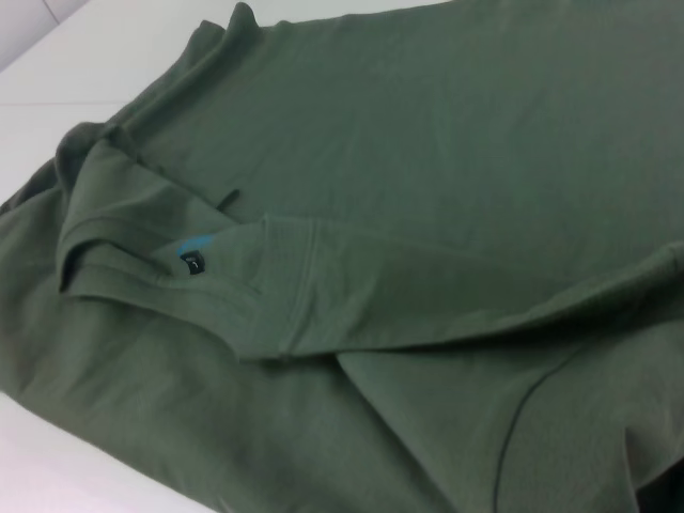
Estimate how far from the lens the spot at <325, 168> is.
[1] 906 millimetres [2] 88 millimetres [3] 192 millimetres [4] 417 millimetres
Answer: 4
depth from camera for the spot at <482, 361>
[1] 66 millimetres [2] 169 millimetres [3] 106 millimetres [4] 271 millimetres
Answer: 4
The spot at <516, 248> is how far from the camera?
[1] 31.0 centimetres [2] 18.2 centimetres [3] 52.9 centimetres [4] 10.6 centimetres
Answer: 1
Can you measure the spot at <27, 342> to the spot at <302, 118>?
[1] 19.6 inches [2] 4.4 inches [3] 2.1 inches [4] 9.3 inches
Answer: 4
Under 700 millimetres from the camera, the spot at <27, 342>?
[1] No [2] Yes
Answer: 2
